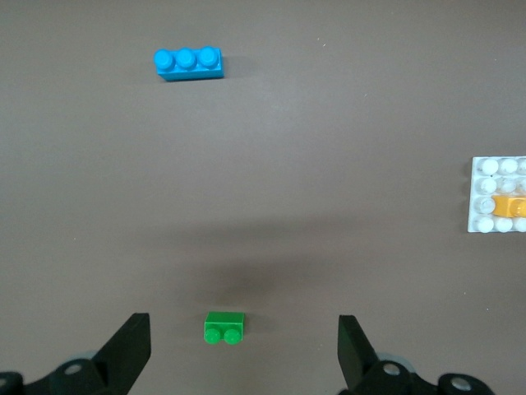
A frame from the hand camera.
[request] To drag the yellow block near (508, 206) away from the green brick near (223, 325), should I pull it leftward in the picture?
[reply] no
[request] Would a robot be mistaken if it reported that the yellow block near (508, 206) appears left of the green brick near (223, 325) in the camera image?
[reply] yes
